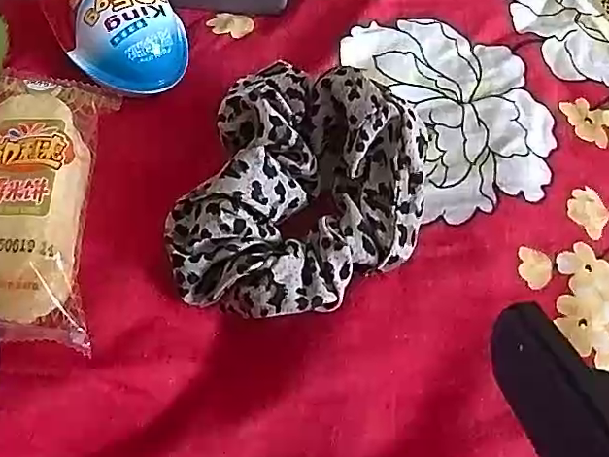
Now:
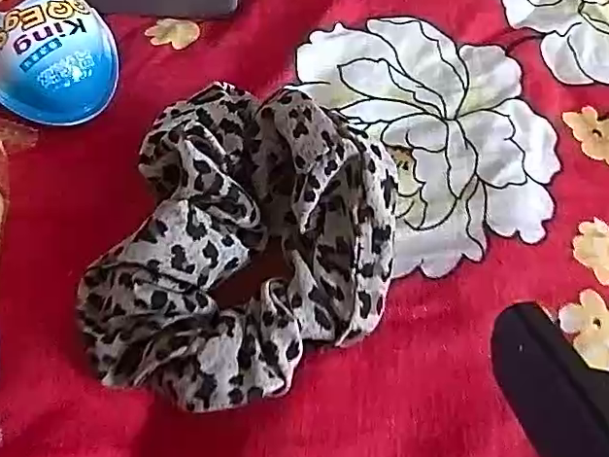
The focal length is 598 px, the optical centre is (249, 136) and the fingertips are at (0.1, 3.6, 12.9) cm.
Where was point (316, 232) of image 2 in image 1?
[362, 179]
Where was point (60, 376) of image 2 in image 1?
[145, 297]
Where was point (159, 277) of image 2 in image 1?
[239, 207]
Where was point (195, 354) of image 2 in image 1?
[269, 268]
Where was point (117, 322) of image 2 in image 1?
[201, 245]
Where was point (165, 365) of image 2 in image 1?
[244, 278]
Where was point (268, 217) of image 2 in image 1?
[321, 170]
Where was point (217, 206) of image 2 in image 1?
[284, 155]
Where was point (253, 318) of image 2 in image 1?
[311, 246]
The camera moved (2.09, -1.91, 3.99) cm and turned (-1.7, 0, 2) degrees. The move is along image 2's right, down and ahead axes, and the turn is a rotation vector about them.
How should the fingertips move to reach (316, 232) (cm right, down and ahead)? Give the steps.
In image 1: (362, 179)
Lens distortion: small
Corrected for the turn = (362, 179) rotated by (1.7, 0, -2) degrees = (363, 157)
Shift in y = 157 - 232 = -75 px
Pixels from centre = 157 - 136 = 21 px
Depth = (focal length × move down - pixels from centre × move ahead) / shift = (598 × (-1.91) - 21 × 3.99) / (-75) = (-1142.18 - 83.79) / (-75) = -1225.97 / (-75) = 16.3 cm
Right of the camera = (x - centre x) × depth / focal length = (316 - 249) × 16.3 / 598 = 1.8 cm
Down from the camera = (y - centre y) × depth / focal length = (232 - 136) × 16.3 / 598 = 2.6 cm
From the fingertips = (right, down, depth) - fingertips = (1.8, 2.6, 16.3) - (0.1, 3.6, 12.9) = (1.7, -1.0, 3.4) cm
Between the fingers? no
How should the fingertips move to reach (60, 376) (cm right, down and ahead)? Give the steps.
In image 1: (145, 297)
Lens distortion: too large to triangulate
Depth by eye ≈ 15.4 cm
Right of the camera ≈ -5.4 cm
Down from the camera ≈ 6.8 cm
From the fingertips = (right, down, depth) - fingertips = (-5.4, 6.8, 15.4) - (0.1, 3.6, 12.9) = (-5.5, 3.2, 2.5) cm
Between the fingers? no
